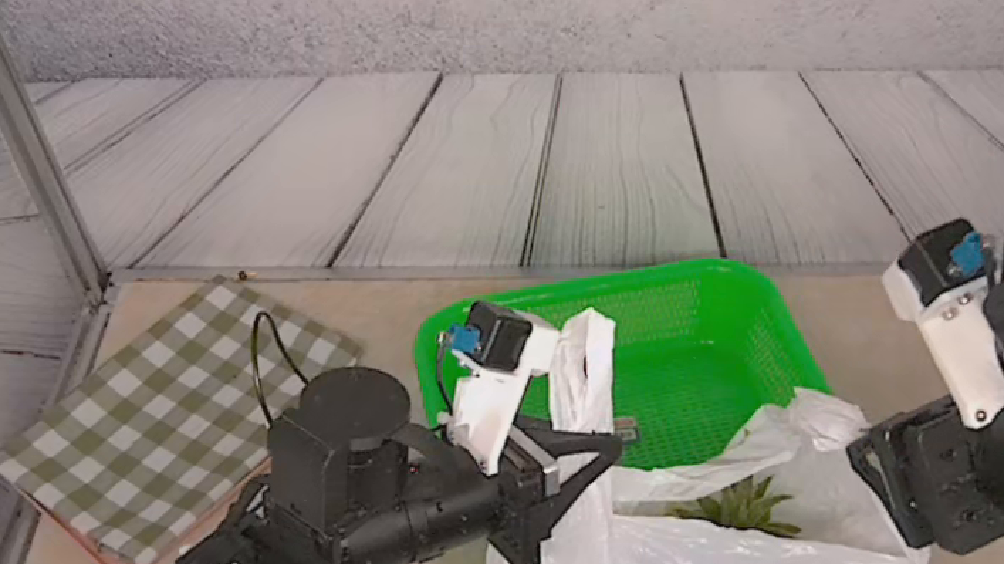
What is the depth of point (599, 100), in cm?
111.1
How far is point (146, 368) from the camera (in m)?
1.140
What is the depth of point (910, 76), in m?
1.088
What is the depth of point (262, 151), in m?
1.148
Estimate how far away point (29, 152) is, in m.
1.109
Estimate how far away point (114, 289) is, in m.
1.259
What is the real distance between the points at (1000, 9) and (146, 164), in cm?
88.7
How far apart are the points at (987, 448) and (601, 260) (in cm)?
79.9
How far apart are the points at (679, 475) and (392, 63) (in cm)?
56.2
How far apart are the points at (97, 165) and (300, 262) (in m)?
0.244
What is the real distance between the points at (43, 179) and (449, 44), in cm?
46.1
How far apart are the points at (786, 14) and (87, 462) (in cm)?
81.5
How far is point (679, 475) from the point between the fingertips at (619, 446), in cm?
6.9
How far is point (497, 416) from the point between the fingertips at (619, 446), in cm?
10.9
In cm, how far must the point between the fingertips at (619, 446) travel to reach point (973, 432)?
23.8
